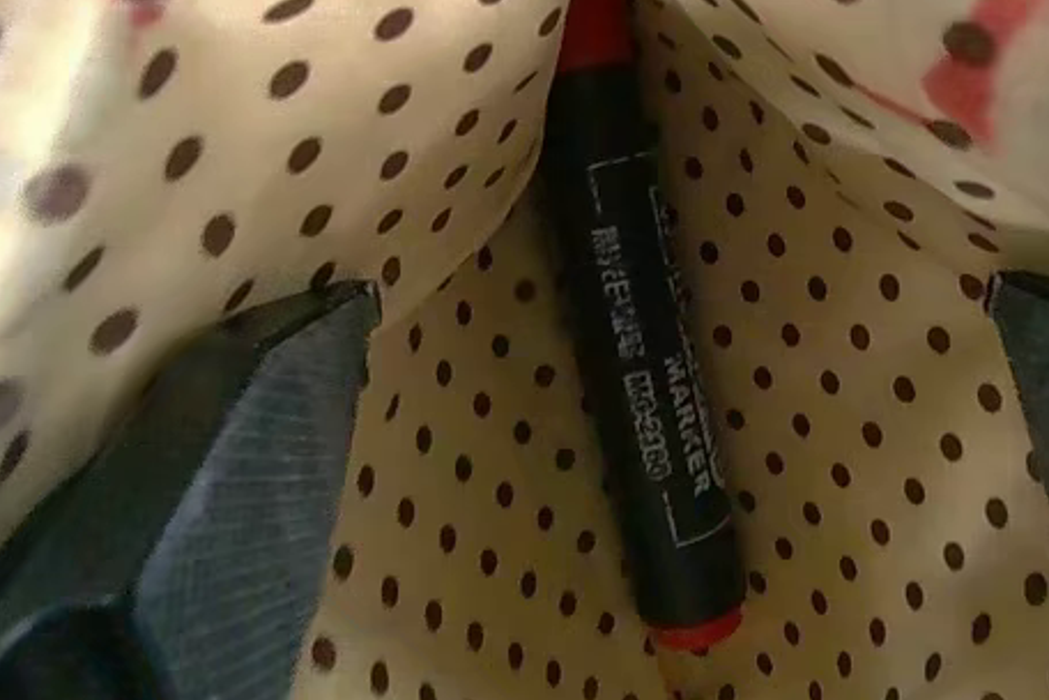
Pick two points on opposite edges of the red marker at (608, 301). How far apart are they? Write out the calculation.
Actual size ≈ 1.7 cm
Edge pixels: (571, 309), (677, 288)
Apparent size = √((677 − 571)² + (309 − 288)²) = 108 px
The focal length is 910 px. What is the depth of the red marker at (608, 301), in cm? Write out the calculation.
Distance from the camera = focal length × actual size ÷ apparent size = 910 × 1.7 ÷ 108 = 14.3 cm
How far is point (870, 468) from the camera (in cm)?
13.2
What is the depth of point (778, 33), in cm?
8.3
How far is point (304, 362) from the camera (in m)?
0.076
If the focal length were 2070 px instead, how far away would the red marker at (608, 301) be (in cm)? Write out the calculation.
Distance from the camera = focal length × actual size ÷ apparent size = 2070 × 1.7 ÷ 108 = 32.6 cm
